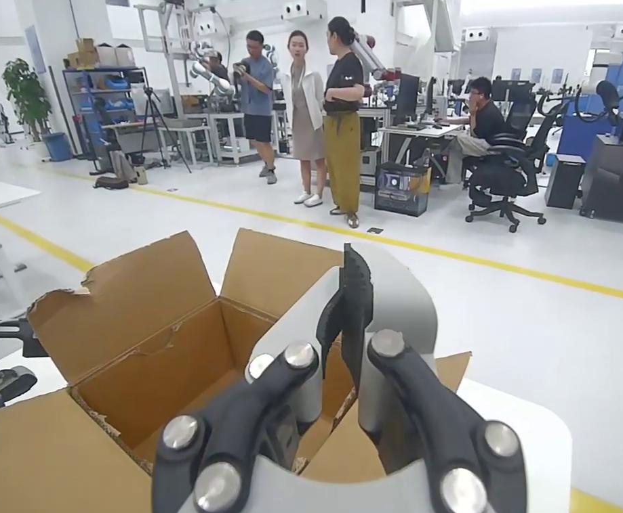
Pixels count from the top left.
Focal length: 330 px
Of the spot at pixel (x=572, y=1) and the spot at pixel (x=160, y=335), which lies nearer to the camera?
The spot at pixel (x=160, y=335), it seems.
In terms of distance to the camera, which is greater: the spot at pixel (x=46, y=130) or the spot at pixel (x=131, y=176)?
The spot at pixel (x=46, y=130) is farther.
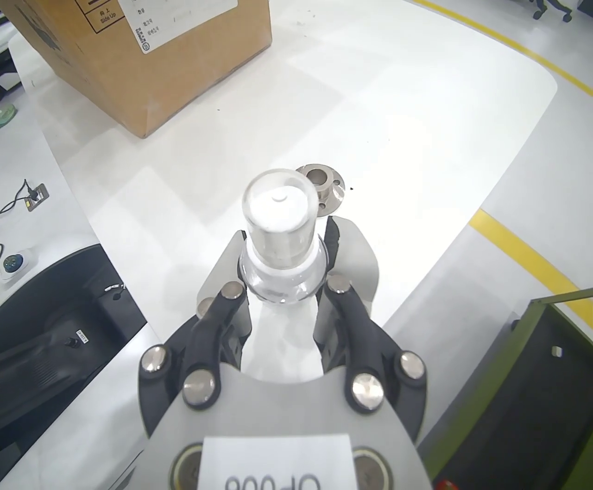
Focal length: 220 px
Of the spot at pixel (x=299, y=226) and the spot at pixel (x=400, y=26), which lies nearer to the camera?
The spot at pixel (x=299, y=226), it seems.
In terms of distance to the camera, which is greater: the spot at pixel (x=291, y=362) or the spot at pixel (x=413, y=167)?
The spot at pixel (x=413, y=167) is farther.
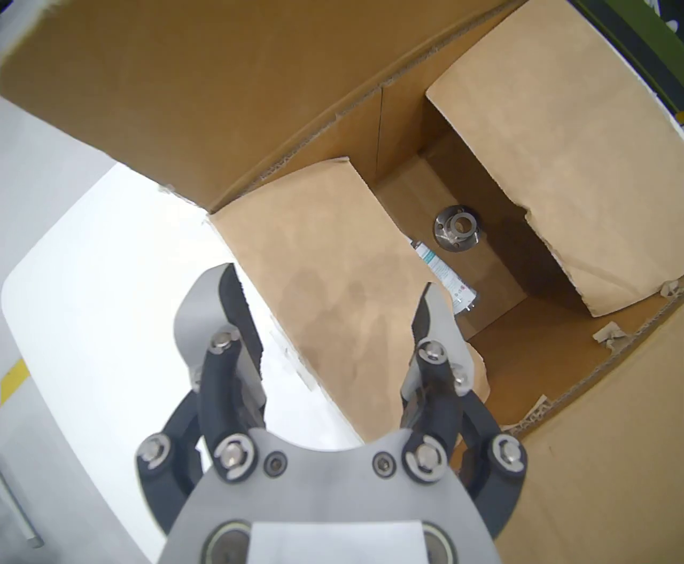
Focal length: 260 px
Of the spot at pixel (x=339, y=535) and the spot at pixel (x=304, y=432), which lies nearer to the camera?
The spot at pixel (x=339, y=535), it seems.
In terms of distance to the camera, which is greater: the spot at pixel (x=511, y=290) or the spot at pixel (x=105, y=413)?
The spot at pixel (x=105, y=413) is farther.
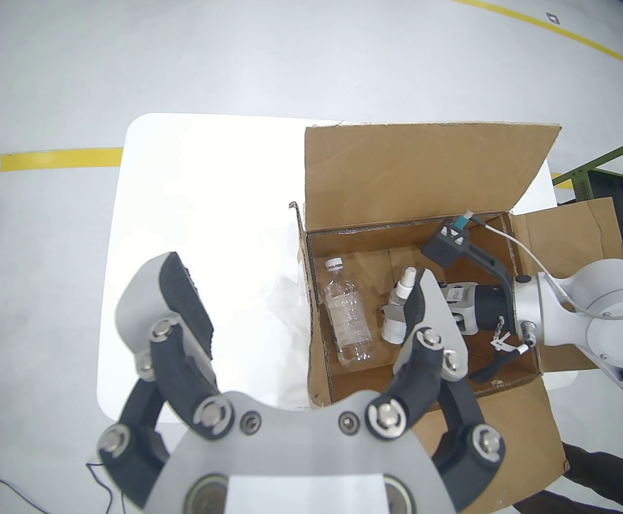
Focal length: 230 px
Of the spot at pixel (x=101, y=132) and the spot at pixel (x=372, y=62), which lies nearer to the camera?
The spot at pixel (x=101, y=132), it seems.
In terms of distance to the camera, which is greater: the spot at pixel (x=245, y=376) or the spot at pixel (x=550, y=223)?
The spot at pixel (x=245, y=376) is farther.
